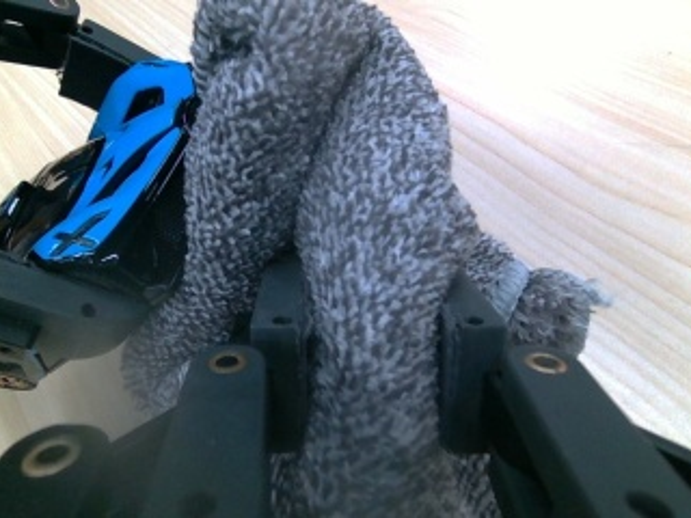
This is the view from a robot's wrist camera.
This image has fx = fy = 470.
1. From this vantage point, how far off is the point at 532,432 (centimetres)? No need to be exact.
Roughly 6 centimetres
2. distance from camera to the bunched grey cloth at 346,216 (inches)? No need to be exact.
Roughly 3 inches
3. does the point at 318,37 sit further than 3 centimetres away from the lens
Yes
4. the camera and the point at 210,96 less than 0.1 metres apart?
Yes
